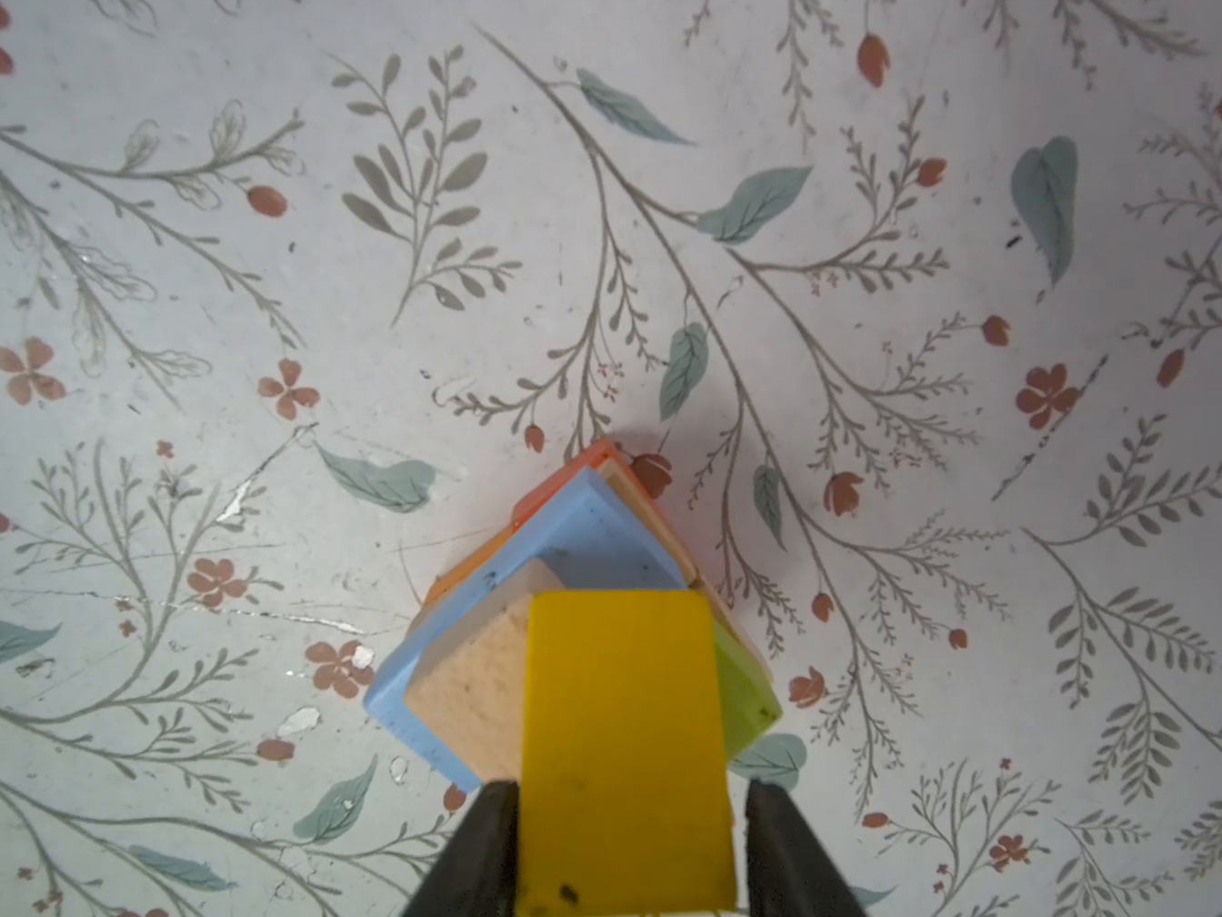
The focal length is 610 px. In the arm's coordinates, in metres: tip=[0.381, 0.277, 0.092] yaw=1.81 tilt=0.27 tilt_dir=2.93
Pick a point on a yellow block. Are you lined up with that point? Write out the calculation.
Yellow block: at (625, 806)
Spot straight below the gripper: (627, 822)
Gap right in the image ~ -0.002 m
Gap up in the image ~ 0.011 m
Image right, in the arm's axes = (cos(yaw), sin(yaw)) = (cos(1.81), sin(1.81)) = (-0.237, 0.972)
Image up, in the arm's axes = (-sin(yaw), cos(yaw)) = (-0.972, -0.237)
Move = gap right * image right + gap up * image up = -0.002 * (-0.237, 0.972) + 0.011 * (-0.972, -0.237) = (-0.010, -0.005) m
Goal = tip + move = (0.381, 0.277) + (-0.010, -0.005) = (0.371, 0.272) m
Length of the move = sqrt((-0.010)**2 + (-0.005)**2) = 0.011 m
Lined up (within 0.02 m)? 0.011 < 0.02, so yes
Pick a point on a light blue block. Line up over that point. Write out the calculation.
Light blue block: at (595, 544)
Spot straight below the gripper: (627, 822)
Gap right in the image ~ -0.002 m
Gap up in the image ~ 0.032 m
Image right, in the arm's axes = (cos(yaw), sin(yaw)) = (cos(1.81), sin(1.81)) = (-0.237, 0.972)
Image up, in the arm's axes = (-sin(yaw), cos(yaw)) = (-0.972, -0.237)
Move = gap right * image right + gap up * image up = -0.002 * (-0.237, 0.972) + 0.032 * (-0.972, -0.237) = (-0.031, -0.010) m
Goal = tip + move = (0.381, 0.277) + (-0.031, -0.010) = (0.350, 0.267) m
Length of the move = sqrt((-0.031)**2 + (-0.010)**2) = 0.033 m
Lined up before the move (within 0.02 m)? 0.033 >= 0.02, so no
